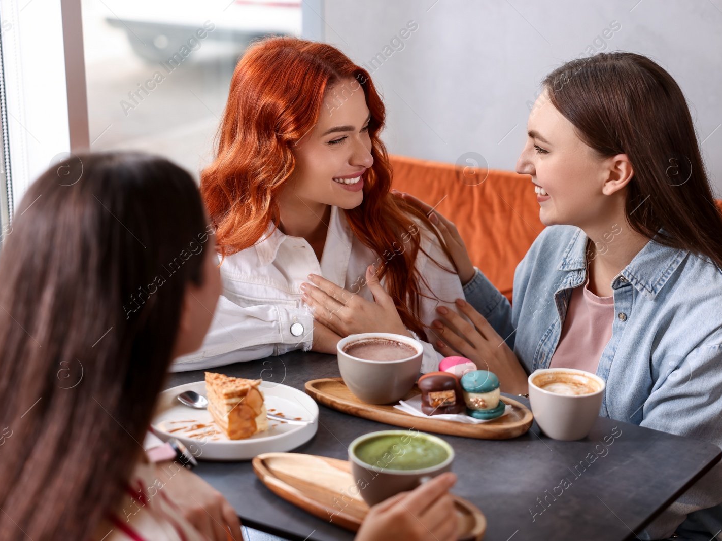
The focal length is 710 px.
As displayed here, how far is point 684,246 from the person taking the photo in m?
1.50

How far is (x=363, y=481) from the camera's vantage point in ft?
2.97

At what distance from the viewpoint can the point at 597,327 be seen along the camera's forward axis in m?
1.70

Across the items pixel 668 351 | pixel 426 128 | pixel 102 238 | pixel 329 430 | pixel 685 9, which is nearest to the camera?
pixel 102 238

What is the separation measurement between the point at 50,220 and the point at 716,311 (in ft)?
3.99

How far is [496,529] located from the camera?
0.90 meters

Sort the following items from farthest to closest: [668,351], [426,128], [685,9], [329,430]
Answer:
[426,128] > [685,9] > [668,351] > [329,430]

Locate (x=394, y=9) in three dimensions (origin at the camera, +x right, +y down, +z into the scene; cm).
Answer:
(15, -116, 318)

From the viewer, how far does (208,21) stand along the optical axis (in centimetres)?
289

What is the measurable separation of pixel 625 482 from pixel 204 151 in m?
2.43

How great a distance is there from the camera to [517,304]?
6.56 feet

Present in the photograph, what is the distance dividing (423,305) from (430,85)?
5.17ft

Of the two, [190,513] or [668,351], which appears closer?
[190,513]

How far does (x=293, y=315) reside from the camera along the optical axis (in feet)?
5.06

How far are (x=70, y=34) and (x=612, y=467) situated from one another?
1778mm

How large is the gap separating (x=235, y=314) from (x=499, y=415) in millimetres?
621

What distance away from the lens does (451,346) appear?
6.00 ft

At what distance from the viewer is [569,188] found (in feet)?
5.27

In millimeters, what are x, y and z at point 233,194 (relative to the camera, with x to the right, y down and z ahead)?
(-324, -193, 1820)

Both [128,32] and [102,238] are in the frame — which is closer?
[102,238]

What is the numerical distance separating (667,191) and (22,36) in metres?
1.76

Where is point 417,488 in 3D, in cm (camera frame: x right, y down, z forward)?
(7, 26, 86)

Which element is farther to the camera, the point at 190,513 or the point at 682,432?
the point at 682,432
